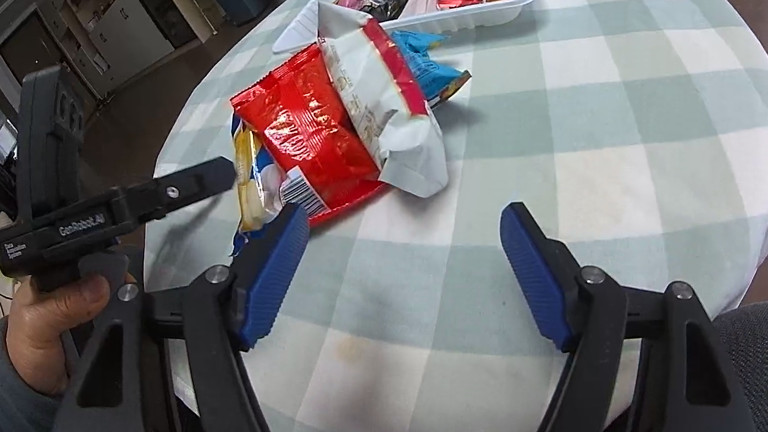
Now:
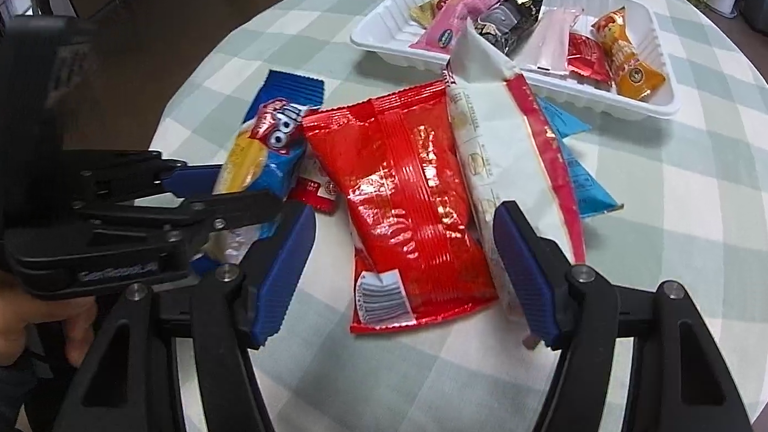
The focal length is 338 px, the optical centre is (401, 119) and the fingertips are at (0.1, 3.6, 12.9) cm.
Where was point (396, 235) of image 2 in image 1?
[295, 146]
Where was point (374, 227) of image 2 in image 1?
[280, 146]
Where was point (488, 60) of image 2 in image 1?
[341, 17]
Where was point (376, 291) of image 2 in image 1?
[288, 187]
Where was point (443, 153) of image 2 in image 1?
[322, 86]
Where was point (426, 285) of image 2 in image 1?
[323, 174]
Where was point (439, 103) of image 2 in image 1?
[317, 58]
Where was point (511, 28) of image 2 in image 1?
out of view
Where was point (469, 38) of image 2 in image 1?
[322, 8]
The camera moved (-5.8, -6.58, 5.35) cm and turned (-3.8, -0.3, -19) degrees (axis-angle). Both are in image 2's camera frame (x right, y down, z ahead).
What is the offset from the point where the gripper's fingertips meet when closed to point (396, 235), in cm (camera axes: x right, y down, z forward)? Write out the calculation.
Match in image 1: (295, 146)
Lens distortion: small
Without the rotation = (295, 146) rotated by (3.8, 0.3, 19) degrees = (298, 88)
Disparity in y = 88 - 235 = -147 px
Pixels from centre = 88 - 119 = -31 px
Depth = (focal length * move down - pixels from centre * move ahead) / disparity = (338 * (-6.58) - (-31) * 5.35) / (-147) = (-2224.04 - (-165.85)) / (-147) = -2058.19 / (-147) = 14.0 cm
Right of the camera ~ -0.2 cm
Down from the camera ~ 5.0 cm
From the fingertips = (right, down, depth) - fingertips = (-0.2, 5.0, 14.0) - (0.1, 3.6, 12.9) = (-0.3, 1.4, 1.1) cm
Between the fingers? maybe
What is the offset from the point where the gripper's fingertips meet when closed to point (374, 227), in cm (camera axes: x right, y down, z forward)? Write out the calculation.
Match in image 1: (280, 146)
Lens distortion: small
Without the rotation = (280, 146) rotated by (3.8, 0.3, 19) degrees = (283, 83)
Disparity in y = 83 - 227 = -144 px
Pixels from centre = 83 - 119 = -36 px
Depth = (focal length * move down - pixels from centre * move ahead) / disparity = (338 * (-6.58) - (-36) * 5.35) / (-144) = (-2224.04 - (-192.6)) / (-144) = -2031.44 / (-144) = 14.1 cm
Right of the camera ~ -1.2 cm
Down from the camera ~ 4.7 cm
From the fingertips = (right, down, depth) - fingertips = (-1.2, 4.7, 14.1) - (0.1, 3.6, 12.9) = (-1.3, 1.1, 1.2) cm
Between the fingers? maybe
